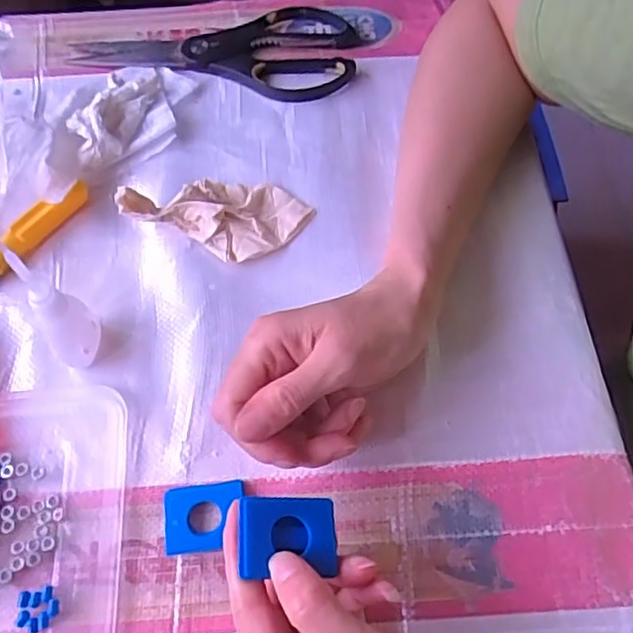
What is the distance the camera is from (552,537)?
0.316 meters

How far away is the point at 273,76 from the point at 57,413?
0.960ft

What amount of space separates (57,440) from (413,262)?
0.729ft

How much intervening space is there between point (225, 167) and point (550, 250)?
22.7 centimetres

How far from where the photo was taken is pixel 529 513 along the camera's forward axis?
12.71 inches

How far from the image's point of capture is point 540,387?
359mm

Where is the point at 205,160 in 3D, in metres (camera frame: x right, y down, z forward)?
(-0.078, -0.110, 0.440)

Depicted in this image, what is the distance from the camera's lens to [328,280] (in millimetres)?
398

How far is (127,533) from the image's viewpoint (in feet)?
1.071

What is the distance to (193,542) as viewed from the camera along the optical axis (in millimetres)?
318

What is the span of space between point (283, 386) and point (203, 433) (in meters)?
0.086

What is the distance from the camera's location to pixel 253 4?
525mm

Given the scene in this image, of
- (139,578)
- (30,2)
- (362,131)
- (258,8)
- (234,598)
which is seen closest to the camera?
(234,598)

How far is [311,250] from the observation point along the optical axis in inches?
15.89

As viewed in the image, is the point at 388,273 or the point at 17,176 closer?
the point at 388,273

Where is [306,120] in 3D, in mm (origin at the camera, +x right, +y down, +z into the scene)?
(-8, -145, 463)

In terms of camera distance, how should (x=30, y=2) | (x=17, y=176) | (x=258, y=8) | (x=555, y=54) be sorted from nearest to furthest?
(x=555, y=54) → (x=17, y=176) → (x=258, y=8) → (x=30, y=2)

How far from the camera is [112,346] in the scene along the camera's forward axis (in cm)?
38.1

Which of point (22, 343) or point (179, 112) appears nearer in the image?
point (22, 343)

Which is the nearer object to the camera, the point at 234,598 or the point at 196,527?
the point at 234,598

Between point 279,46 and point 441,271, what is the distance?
0.259 metres

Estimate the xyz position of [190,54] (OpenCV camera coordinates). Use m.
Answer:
(-0.099, -0.207, 0.493)

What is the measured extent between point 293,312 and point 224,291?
0.092 m
